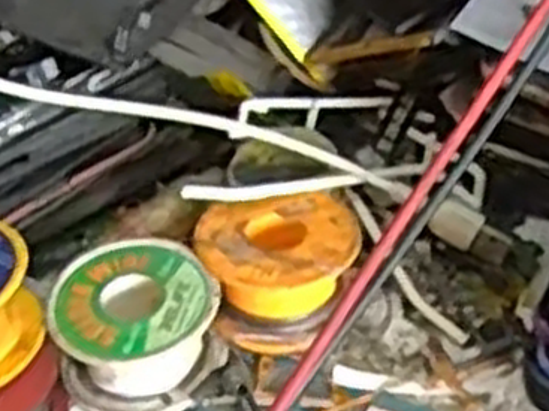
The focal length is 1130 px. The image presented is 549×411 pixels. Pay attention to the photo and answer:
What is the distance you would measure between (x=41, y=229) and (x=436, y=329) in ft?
0.462

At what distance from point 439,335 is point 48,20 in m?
0.175

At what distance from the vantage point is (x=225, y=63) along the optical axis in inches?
16.23

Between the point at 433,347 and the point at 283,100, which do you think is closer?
the point at 433,347

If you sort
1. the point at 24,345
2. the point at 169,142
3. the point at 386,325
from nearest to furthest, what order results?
the point at 24,345 < the point at 386,325 < the point at 169,142

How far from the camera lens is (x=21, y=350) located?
13.63 inches

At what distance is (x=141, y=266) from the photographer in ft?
1.208

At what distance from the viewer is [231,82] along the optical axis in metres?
0.413

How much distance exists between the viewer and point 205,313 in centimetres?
35.0

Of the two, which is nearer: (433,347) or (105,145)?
(433,347)

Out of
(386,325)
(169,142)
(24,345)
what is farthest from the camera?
(169,142)

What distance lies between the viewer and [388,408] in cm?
35.3

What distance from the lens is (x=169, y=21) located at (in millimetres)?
408

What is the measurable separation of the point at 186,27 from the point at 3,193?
89 mm

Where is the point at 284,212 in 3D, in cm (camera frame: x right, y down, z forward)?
(0.3, 0.2, 38.2)

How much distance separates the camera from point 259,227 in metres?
0.377

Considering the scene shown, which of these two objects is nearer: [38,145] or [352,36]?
[38,145]

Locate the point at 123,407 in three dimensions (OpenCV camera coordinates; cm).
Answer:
(-4.8, 6.4, 35.7)

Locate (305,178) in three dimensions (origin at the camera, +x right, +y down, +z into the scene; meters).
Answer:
(0.011, -0.009, 0.396)

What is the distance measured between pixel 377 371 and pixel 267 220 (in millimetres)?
61

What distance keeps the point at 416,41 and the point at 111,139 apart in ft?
0.384

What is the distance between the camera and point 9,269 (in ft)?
1.095

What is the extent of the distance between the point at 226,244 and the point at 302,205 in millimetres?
34
